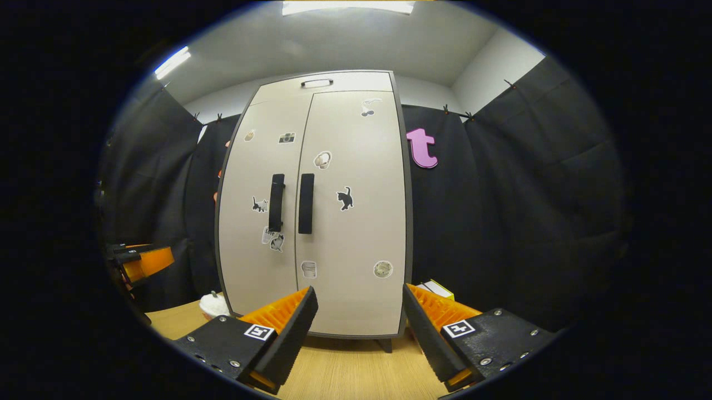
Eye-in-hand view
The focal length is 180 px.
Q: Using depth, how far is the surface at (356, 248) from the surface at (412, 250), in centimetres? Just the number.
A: 13.3
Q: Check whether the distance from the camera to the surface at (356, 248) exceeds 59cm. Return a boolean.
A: false
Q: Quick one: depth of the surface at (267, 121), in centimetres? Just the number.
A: 45.3
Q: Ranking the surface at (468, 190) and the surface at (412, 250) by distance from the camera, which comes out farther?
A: surface at (468, 190)
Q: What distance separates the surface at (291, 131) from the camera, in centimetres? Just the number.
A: 44.2
